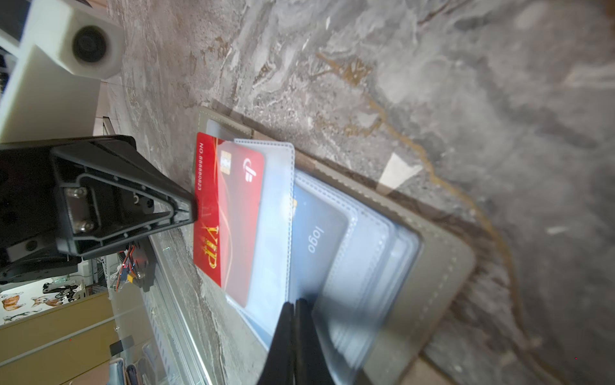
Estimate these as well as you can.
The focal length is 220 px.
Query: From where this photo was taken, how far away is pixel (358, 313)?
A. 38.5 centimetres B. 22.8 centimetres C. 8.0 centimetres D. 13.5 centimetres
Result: C
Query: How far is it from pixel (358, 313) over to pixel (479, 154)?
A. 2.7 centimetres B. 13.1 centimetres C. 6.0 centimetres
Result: C
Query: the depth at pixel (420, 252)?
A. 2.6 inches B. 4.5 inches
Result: A
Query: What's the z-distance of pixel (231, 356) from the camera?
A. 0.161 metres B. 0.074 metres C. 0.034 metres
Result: A
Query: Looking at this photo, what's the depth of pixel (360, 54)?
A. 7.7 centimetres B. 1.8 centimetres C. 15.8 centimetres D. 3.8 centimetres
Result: A
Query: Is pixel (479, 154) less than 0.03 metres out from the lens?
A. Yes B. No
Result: B
